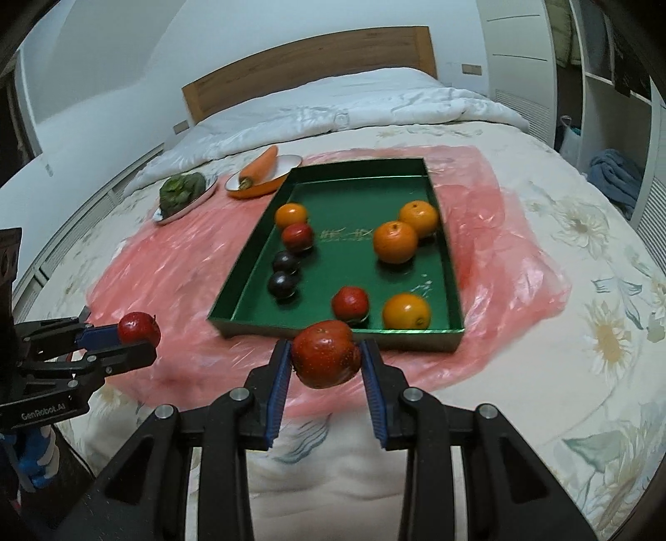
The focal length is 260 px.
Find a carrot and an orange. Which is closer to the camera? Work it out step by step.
Carrot: pixel (257, 169), depth ≈ 45.9 cm
Orange: pixel (406, 311), depth ≈ 18.1 cm
Comparison: 18.1 < 45.9
Closer: orange
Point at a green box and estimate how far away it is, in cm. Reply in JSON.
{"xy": [348, 198], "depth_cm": 35.9}
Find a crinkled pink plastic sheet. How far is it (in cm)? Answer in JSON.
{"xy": [170, 273], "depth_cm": 34.1}
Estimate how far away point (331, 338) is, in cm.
10.6
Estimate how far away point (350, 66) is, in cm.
125.5
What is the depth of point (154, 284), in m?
0.33
